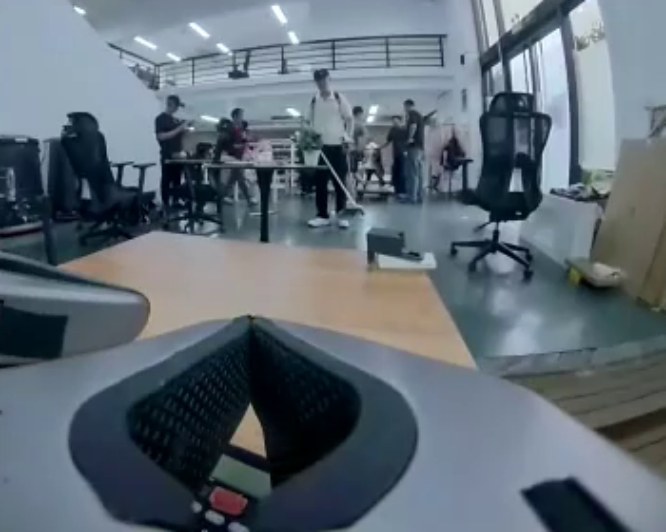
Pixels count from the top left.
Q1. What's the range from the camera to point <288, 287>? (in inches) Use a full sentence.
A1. The distance between the lens and point <288, 287> is 27.9 in.

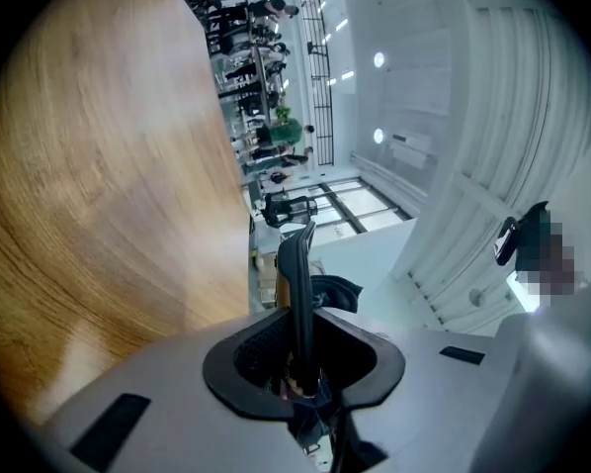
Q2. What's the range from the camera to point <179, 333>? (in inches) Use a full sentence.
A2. The distance between the lens and point <179, 333> is 6.0 in.

